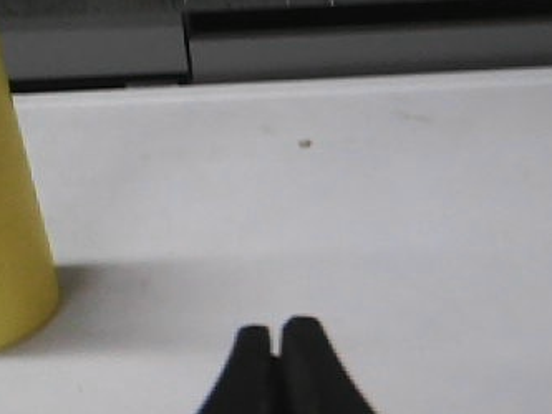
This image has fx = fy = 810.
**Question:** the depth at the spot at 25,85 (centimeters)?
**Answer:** 60.1 cm

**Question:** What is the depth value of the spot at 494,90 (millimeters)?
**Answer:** 550 mm

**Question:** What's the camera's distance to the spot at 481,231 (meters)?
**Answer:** 0.420 m

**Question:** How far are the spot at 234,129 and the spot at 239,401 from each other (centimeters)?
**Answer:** 44.6 cm

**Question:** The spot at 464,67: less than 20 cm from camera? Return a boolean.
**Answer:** False

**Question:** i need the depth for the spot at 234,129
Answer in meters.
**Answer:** 0.530 m

